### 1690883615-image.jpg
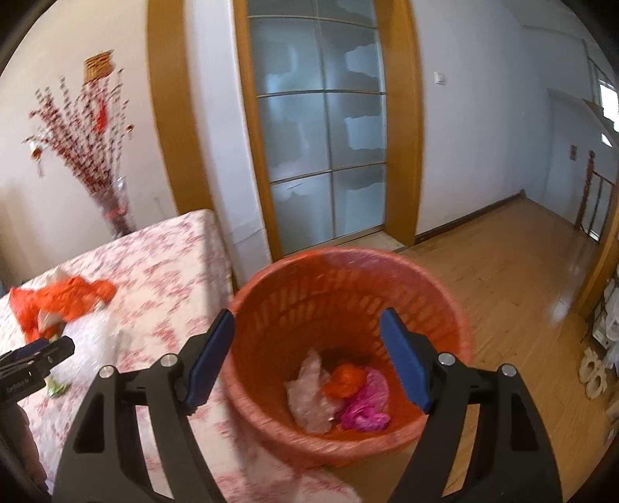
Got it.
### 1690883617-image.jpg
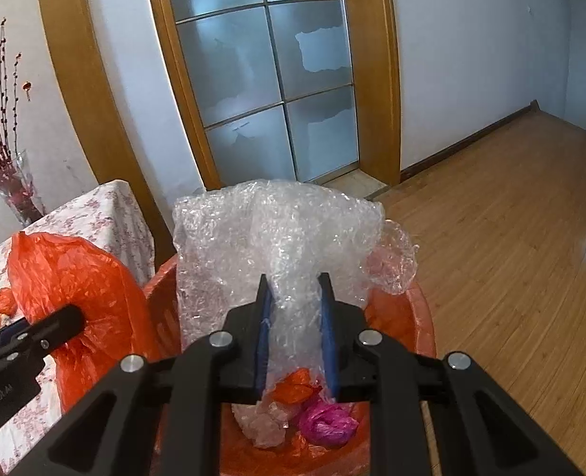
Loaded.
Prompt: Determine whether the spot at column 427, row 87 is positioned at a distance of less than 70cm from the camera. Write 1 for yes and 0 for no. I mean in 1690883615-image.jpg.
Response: 0

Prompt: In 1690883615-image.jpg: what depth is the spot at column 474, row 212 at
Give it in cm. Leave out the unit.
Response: 189.7

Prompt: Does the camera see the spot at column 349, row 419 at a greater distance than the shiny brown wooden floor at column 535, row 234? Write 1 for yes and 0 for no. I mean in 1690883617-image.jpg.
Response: 0

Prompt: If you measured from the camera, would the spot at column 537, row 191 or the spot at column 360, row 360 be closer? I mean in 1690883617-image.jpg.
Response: spot at column 360, row 360

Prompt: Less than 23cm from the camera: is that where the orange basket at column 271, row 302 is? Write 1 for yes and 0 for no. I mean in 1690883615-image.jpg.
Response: 0

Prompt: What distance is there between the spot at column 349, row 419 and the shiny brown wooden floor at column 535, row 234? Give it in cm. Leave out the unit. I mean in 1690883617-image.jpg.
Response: 144.4

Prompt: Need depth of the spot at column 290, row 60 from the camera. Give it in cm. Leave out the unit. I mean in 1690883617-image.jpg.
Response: 123.9

